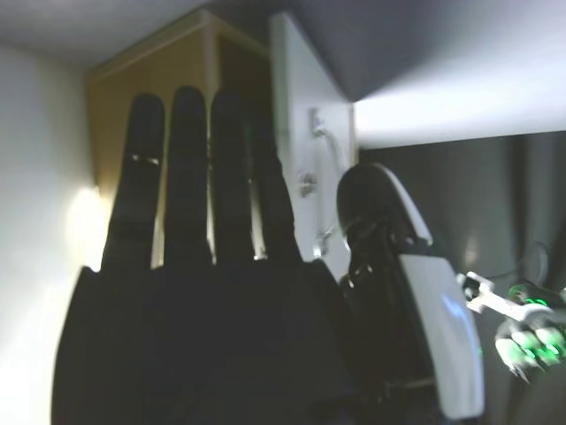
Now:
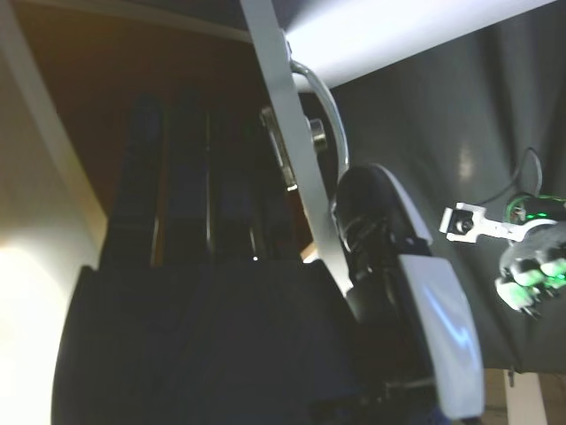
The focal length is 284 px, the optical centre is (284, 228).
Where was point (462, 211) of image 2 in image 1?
[471, 279]
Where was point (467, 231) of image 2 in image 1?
[473, 298]
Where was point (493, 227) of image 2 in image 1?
[496, 302]
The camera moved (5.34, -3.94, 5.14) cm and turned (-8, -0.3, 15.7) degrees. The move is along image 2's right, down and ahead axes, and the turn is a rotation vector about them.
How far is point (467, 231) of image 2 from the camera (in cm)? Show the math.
Same point in image 1: (473, 298)
Lens distortion: small
Without the rotation = (473, 298) rotated by (8, 0.3, -15.7) degrees = (479, 205)
Disparity in y = 205 - 231 = -26 px
Pixels from centre = 205 - 228 = -23 px
Depth = (focal length · move down - pixels from centre · move ahead) / disparity = (284 · (-3.94) - (-23) · 5.14) / (-26) = (-1118.96 - (-118.22)) / (-26) = -1000.74 / (-26) = 38.5 cm
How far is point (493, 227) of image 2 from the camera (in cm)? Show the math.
Same point in image 1: (496, 302)
Lens distortion: too large to triangulate
Depth by eye ≈ 39.1 cm
